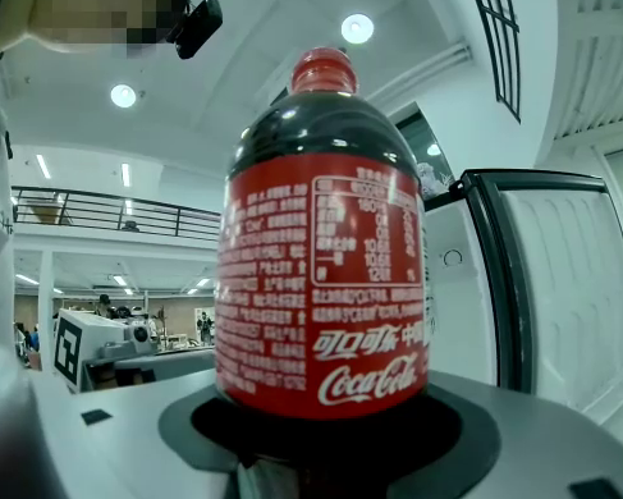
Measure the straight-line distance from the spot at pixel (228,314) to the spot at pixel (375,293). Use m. Best guess: 0.055 metres.
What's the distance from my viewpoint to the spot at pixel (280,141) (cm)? Estimated at 7.4 centimetres.
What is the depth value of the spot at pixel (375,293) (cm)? Approximately 6.2 centimetres.
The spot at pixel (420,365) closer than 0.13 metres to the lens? Yes.
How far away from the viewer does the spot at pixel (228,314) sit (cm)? Looks like 6.8 centimetres.
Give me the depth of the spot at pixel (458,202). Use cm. 26.3 centimetres.
